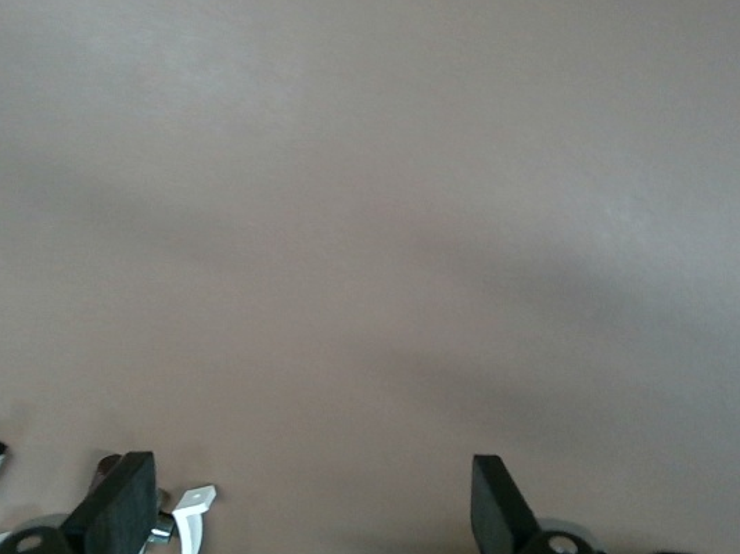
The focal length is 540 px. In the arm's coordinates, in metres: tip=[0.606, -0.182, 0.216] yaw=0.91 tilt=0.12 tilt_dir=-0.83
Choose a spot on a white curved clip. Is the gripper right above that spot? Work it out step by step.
White curved clip: pixel (191, 532)
Where the gripper would land: (338, 307)
Offset right in the image ≈ -0.114 m
Offset up in the image ≈ -0.172 m
Image right, in the arm's axes = (cos(yaw), sin(yaw)) = (cos(0.91), sin(0.91)) = (0.614, 0.790)
Image up, in the arm's axes = (-sin(yaw), cos(yaw)) = (-0.790, 0.614)
Move = offset right · image right + offset up · image up = -0.114 · (0.614, 0.790) + (-0.172) · (-0.790, 0.614) = (0.066, -0.196) m
Goal = tip + move = (0.606, -0.182) + (0.066, -0.196) = (0.672, -0.378) m
Distance to move = √(0.066² + (-0.196)²) = 0.207 m
Lined up (within 0.02 m)? 0.207 ≥ 0.02, so no
